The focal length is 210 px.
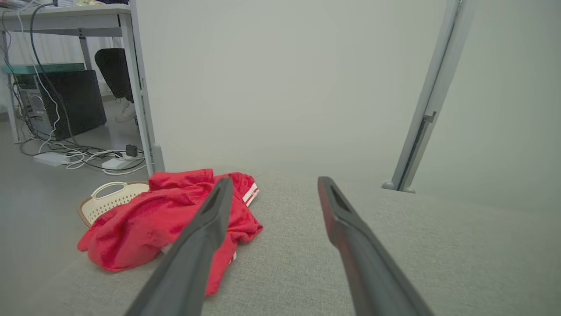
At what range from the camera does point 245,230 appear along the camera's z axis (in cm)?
27.7

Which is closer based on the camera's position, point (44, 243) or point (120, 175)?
point (44, 243)

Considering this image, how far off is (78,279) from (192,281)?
0.282 m

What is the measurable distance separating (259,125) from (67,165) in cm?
125.4

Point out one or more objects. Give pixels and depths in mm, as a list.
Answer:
- garment (166,219): 231 mm

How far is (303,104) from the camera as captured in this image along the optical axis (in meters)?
0.737

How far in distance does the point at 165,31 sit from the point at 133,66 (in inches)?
7.83

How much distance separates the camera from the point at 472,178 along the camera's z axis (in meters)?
0.692

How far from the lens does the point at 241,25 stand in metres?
0.678

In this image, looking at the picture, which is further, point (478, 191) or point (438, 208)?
point (478, 191)

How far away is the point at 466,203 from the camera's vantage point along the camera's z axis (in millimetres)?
434

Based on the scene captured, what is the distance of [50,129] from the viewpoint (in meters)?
1.352

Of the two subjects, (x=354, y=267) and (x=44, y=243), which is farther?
(x=44, y=243)

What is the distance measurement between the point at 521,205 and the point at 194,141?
1209 millimetres

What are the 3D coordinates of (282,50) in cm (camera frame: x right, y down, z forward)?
(0.6, -37.2, 68.4)

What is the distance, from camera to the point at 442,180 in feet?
2.353

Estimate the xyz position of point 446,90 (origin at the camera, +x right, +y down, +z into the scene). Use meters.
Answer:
(0.485, -0.225, 0.614)

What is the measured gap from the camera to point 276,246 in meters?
0.285
